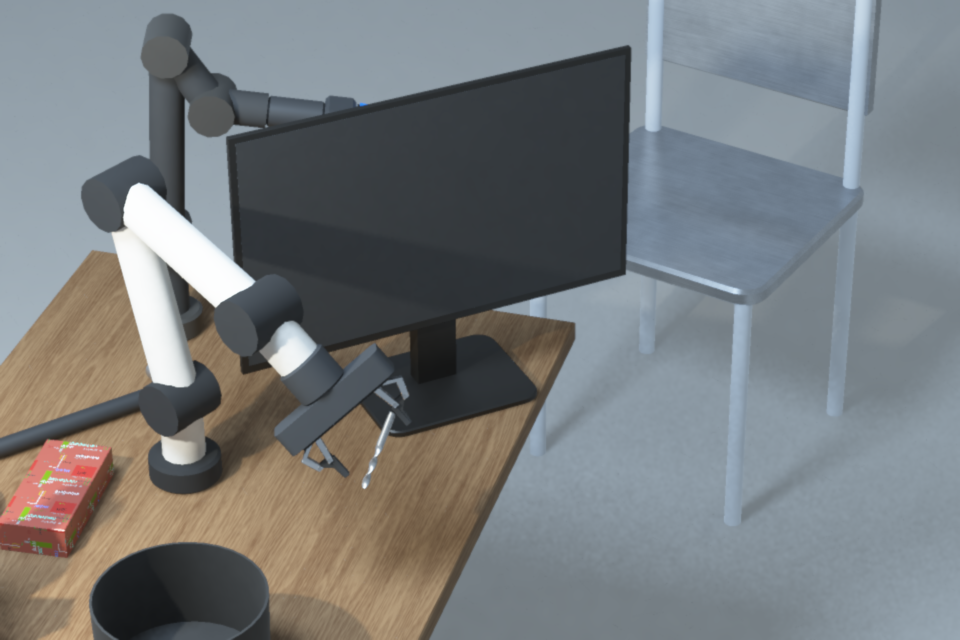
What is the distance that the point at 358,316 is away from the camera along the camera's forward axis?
11.608 feet

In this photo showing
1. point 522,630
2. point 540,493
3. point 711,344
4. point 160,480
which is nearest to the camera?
point 160,480

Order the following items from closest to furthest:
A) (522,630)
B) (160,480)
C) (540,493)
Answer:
(160,480), (522,630), (540,493)

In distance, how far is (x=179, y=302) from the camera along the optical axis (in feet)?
12.268

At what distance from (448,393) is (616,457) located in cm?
121.9

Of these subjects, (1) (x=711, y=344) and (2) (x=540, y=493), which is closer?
(2) (x=540, y=493)

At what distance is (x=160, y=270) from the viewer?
335.5 cm

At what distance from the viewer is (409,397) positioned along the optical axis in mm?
3623

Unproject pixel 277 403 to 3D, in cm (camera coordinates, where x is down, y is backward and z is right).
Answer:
(10.9, -363.1, -26.3)

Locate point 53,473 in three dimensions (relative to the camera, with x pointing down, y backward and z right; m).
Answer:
(0.188, -3.431, -0.524)

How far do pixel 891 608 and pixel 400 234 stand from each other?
1339 millimetres

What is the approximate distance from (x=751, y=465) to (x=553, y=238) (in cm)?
127.9

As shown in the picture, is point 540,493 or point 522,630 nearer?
point 522,630

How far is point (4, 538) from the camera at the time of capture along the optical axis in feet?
11.017

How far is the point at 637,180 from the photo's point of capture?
4.693m

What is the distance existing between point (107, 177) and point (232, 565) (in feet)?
1.603

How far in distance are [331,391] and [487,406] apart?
0.467 m

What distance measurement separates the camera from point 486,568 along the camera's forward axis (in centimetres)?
454.8

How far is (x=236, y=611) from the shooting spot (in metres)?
3.215

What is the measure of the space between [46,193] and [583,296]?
3.729 ft

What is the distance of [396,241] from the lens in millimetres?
3507

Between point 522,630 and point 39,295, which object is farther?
point 39,295

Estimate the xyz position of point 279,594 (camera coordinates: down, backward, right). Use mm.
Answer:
(323, -3292, -236)
